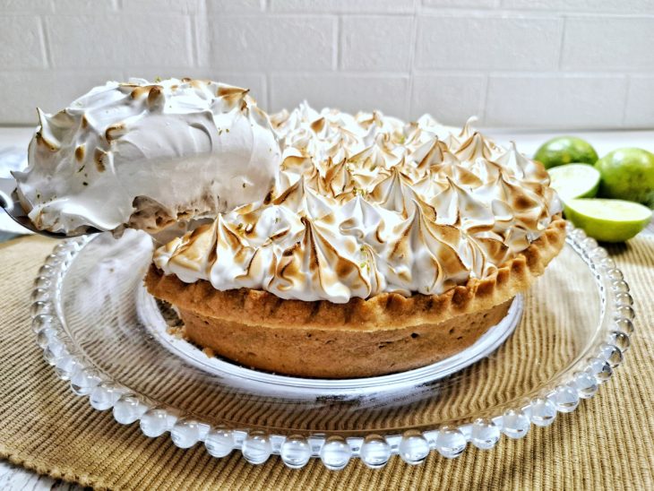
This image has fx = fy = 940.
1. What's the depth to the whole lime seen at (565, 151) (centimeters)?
It's roughly 76 cm from the lens.
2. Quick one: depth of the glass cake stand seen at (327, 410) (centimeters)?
Its depth is about 45 cm.
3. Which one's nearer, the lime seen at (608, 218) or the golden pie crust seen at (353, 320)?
Should be the golden pie crust.
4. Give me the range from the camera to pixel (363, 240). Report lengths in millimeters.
Around 462 mm.
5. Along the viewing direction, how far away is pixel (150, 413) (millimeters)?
423 mm from the camera.
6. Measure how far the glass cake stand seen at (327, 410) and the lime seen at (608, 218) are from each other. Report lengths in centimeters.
Roughly 30 cm.
